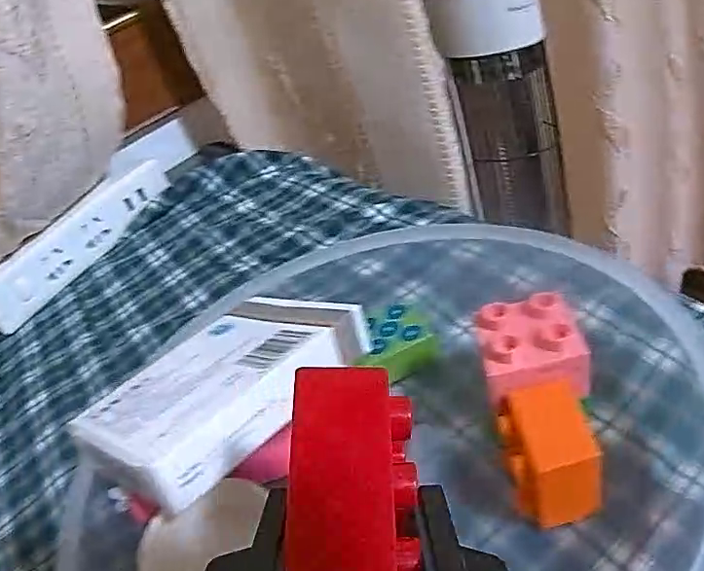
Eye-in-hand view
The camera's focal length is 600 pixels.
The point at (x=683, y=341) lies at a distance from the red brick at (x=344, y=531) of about 0.130 meters.
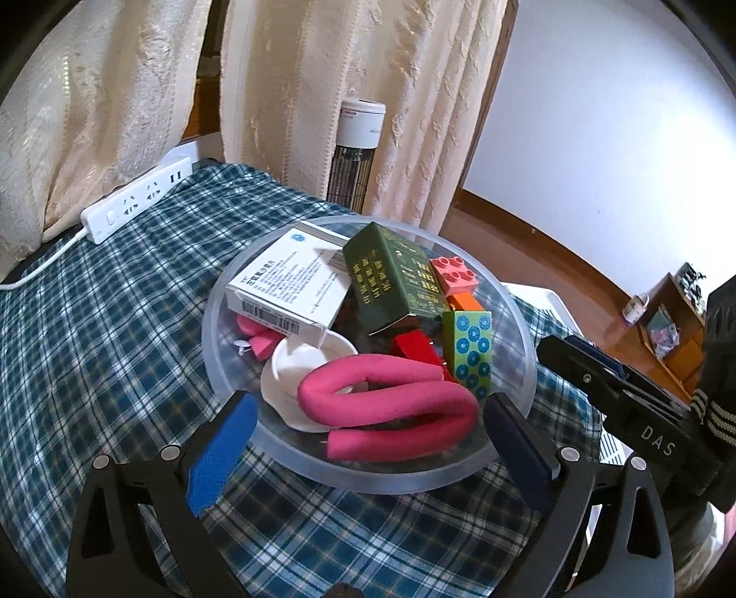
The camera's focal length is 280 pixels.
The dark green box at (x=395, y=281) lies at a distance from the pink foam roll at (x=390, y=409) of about 0.070 meters.
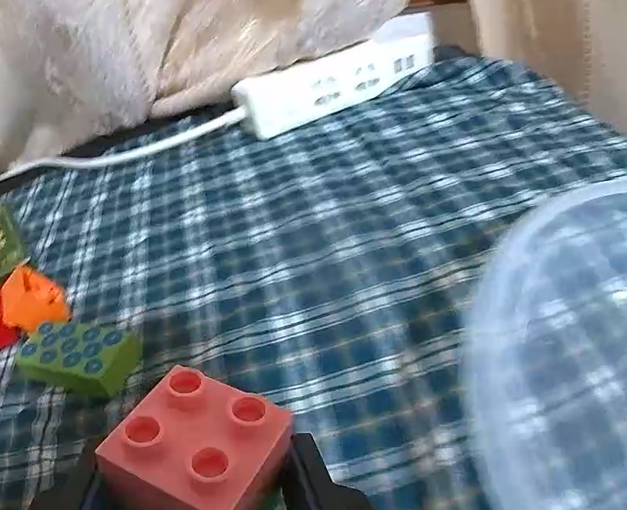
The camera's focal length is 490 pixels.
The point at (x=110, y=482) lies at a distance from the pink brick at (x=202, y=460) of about 0.023 meters.
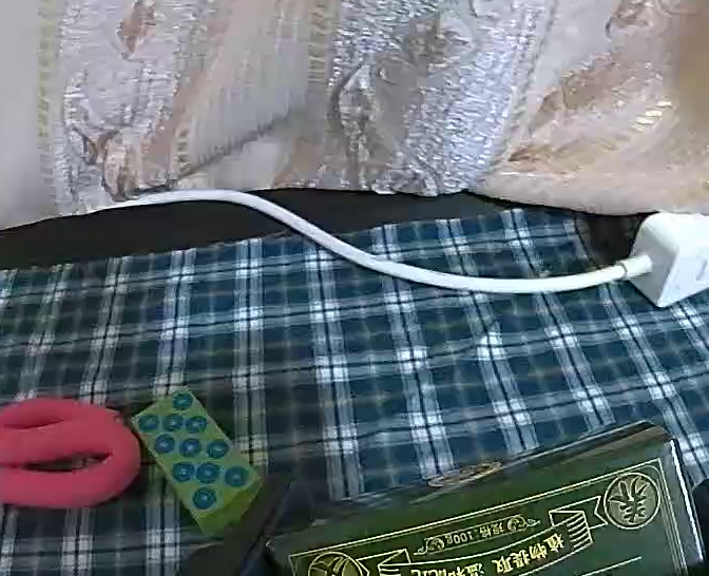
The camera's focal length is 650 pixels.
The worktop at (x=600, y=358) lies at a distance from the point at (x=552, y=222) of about 0.106 meters.
